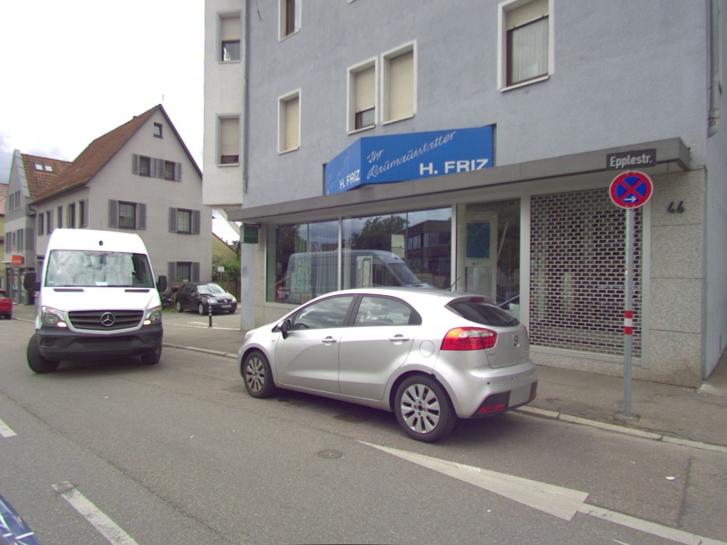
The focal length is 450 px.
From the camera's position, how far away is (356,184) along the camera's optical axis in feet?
30.1

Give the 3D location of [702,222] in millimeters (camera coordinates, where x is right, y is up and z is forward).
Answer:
(4613, 656, 6348)

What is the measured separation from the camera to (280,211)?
1085 centimetres

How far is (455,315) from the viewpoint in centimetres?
435

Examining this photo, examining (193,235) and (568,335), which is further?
(193,235)

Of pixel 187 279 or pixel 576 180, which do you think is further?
pixel 187 279

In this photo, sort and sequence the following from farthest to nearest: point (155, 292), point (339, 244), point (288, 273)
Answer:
point (288, 273)
point (339, 244)
point (155, 292)

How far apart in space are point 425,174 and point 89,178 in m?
21.6

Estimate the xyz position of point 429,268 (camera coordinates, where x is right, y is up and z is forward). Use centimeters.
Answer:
(199, 13, 1392)

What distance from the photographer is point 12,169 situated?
35758 millimetres

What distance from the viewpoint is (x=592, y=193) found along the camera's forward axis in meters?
7.22

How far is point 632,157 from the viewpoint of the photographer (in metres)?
5.23

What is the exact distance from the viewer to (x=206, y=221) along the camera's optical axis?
2820 centimetres

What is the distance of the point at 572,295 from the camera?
8.42 metres

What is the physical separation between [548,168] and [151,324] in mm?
6879

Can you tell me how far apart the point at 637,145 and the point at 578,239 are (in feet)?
5.09

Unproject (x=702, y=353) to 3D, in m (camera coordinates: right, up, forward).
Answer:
(4.56, -1.05, 6.28)

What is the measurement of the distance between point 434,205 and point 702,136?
4229 mm

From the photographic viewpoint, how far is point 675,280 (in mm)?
6508

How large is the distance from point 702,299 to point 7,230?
151 feet

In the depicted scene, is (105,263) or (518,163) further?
(105,263)

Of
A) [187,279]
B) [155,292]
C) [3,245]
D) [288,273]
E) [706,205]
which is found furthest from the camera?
[3,245]

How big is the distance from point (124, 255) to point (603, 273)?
28.2 ft
